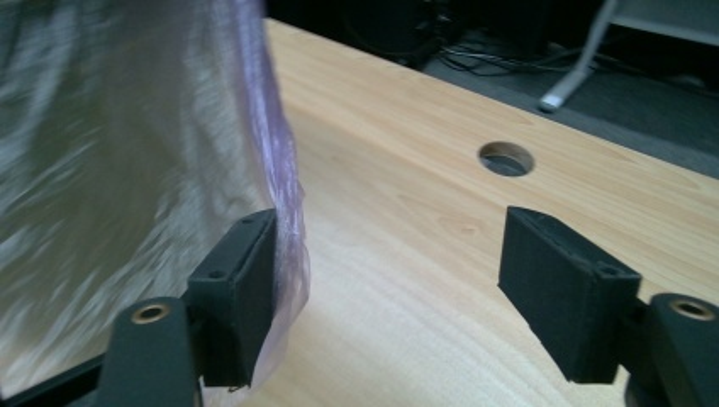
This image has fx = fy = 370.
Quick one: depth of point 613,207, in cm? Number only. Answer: 29.4
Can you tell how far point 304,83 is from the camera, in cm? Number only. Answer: 42.7
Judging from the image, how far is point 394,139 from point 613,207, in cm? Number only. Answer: 19.2
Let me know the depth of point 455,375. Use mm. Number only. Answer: 207
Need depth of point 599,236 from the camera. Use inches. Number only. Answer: 10.8
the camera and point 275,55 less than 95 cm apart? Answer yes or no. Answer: yes
